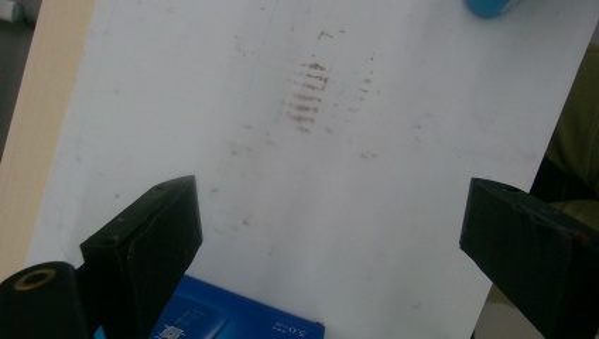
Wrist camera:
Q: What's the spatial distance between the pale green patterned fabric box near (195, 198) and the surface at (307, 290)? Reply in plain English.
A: There isn't a pale green patterned fabric box in this view.
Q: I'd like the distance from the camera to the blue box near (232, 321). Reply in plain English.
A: It's 28.8 centimeters away.
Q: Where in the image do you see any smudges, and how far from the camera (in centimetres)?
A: (307, 99), 32.0 centimeters
